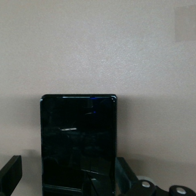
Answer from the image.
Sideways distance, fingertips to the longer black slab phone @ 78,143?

0.4 in right

